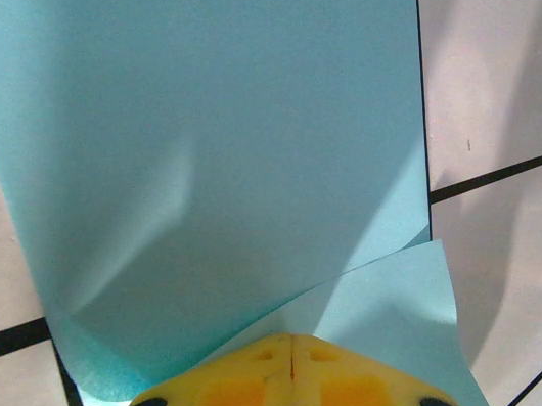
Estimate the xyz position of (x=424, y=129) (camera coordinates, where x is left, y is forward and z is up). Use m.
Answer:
(-0.045, 0.118, 0.022)

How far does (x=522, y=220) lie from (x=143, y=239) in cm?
15.0

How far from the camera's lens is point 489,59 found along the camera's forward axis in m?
0.135

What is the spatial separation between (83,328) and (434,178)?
0.335ft

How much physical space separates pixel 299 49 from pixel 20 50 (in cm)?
5.4

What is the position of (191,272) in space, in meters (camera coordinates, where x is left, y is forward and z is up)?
(0.016, 0.080, -0.014)

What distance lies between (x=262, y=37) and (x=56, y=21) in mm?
38

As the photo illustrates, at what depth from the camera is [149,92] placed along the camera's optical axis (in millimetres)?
73

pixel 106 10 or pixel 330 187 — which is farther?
pixel 330 187

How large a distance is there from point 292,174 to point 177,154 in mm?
27

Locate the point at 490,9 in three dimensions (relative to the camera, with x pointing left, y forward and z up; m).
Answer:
(-0.073, 0.133, 0.064)

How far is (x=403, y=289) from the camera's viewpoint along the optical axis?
0.379ft

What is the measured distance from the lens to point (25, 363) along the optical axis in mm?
65

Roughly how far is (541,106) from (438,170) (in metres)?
0.074

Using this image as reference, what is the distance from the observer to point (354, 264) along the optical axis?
0.345 feet

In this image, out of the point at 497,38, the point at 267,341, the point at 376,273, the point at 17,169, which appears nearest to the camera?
the point at 17,169

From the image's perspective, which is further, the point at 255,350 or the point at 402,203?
the point at 402,203

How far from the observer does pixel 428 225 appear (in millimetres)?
123

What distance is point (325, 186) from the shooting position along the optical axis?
9.8cm

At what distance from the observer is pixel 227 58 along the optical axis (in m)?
0.080

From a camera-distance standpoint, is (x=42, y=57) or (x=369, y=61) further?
(x=369, y=61)

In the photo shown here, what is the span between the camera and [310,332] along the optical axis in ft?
0.322

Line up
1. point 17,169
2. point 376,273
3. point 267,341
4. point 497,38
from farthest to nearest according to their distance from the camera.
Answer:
point 497,38
point 376,273
point 267,341
point 17,169
